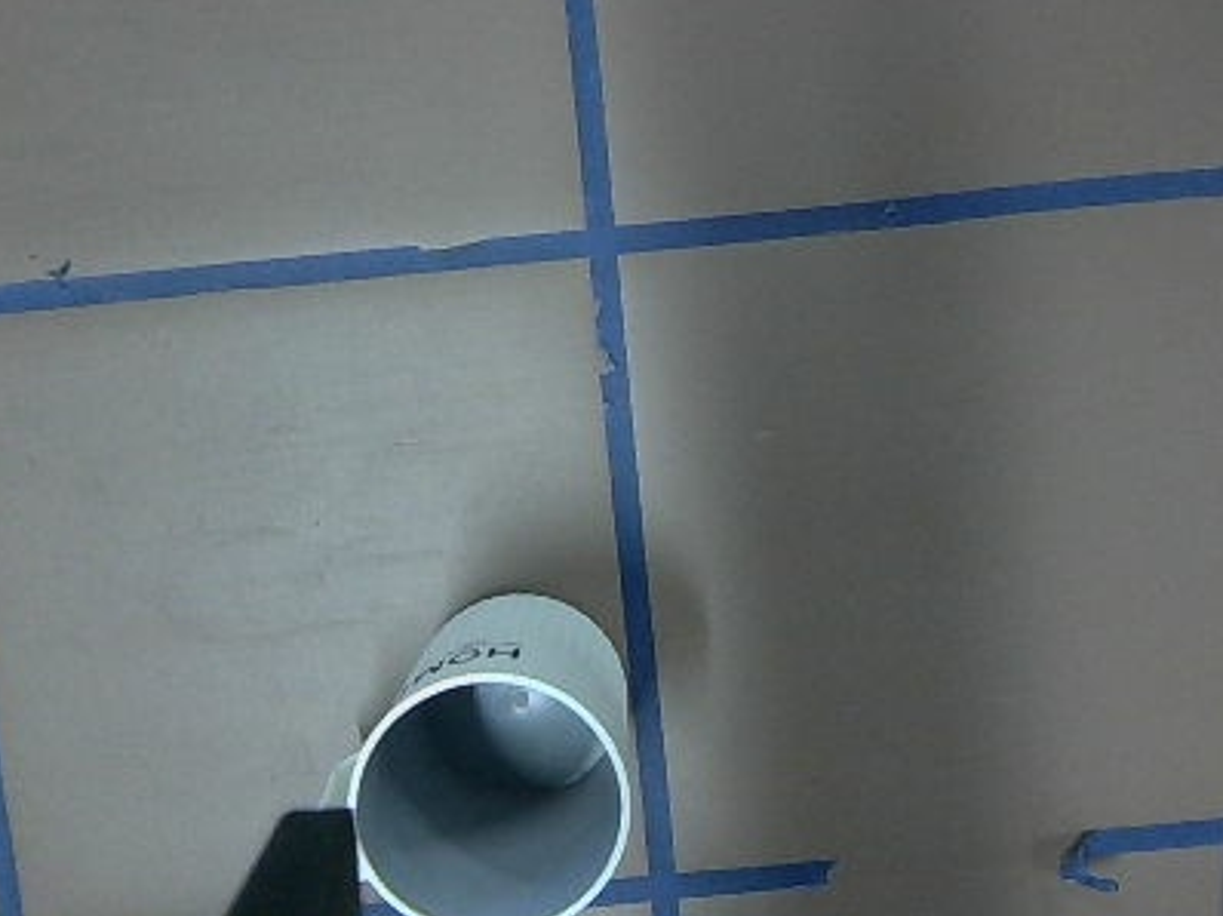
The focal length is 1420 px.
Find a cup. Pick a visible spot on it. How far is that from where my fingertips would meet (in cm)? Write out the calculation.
Where the fingertips would meet: at (782, 845), depth ≈ 16.0 cm
Cup: at (483, 788), depth ≈ 51.3 cm
Forward = object depth − fingertip depth = 51.3 − 16.0 = 35.3 cm
Right of the fingertips ≈ -8.0 cm
Down from the fingertips ≈ 10.6 cm
Straight-line distance = √(forward² + right² + down²) = √(35.3² + (-8.0)² + 10.6²) = 37.7 cm
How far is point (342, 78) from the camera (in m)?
0.490
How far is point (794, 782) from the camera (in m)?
0.520
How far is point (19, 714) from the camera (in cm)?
51.3
